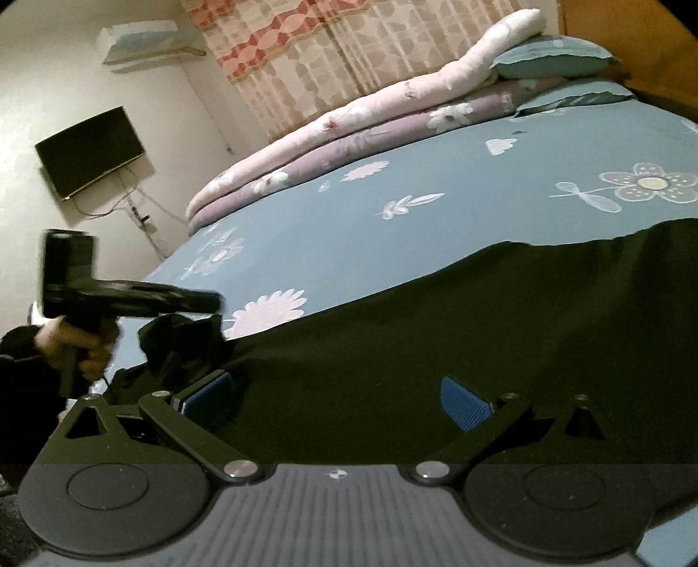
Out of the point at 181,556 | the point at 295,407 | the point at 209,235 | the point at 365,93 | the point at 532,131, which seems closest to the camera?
the point at 181,556

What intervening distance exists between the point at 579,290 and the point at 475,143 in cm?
62.0

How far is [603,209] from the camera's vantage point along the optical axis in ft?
0.905

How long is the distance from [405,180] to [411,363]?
1.673 ft

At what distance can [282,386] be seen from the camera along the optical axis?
29.4 centimetres

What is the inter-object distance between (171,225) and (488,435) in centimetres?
244.9

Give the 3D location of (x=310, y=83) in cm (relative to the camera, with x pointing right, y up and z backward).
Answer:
(-24.5, 181.0, -227.3)

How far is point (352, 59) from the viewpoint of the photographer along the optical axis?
79.78 inches

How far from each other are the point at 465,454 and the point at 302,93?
2.942m

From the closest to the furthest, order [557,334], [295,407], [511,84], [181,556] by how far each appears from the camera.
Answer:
[181,556] → [557,334] → [295,407] → [511,84]

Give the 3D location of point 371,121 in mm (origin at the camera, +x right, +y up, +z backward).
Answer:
(113, 627, -1015)

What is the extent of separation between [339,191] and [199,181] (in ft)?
6.694

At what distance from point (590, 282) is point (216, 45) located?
3.401 m

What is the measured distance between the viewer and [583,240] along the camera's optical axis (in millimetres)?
259

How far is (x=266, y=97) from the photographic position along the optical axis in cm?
248.7

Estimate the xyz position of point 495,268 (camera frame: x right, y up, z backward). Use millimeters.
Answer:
(144, 28, -274)

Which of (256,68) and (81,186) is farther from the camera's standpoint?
(256,68)

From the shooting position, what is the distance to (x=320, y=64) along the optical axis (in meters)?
2.126

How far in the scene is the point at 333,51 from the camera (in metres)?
2.017

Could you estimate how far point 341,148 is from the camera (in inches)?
43.16

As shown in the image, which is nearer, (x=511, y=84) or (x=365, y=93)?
(x=511, y=84)

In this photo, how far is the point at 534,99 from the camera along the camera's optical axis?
0.726 meters
